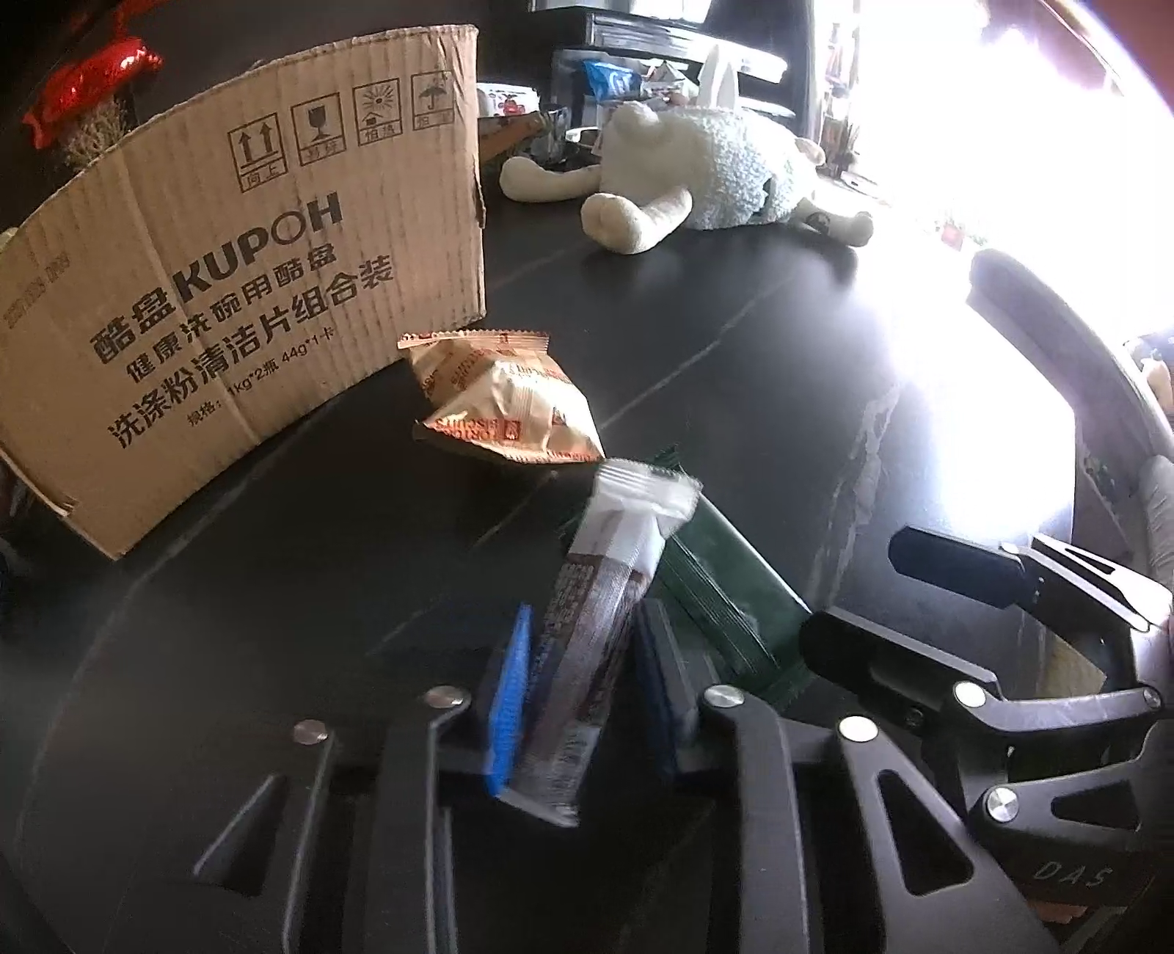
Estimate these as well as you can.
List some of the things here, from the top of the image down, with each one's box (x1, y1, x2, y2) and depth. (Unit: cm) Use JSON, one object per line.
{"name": "white plush toy", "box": [500, 57, 873, 254], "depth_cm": 24.7}
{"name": "orange snack packet", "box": [398, 330, 603, 464], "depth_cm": 13.7}
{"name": "dark green packet", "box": [649, 448, 812, 710], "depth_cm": 12.8}

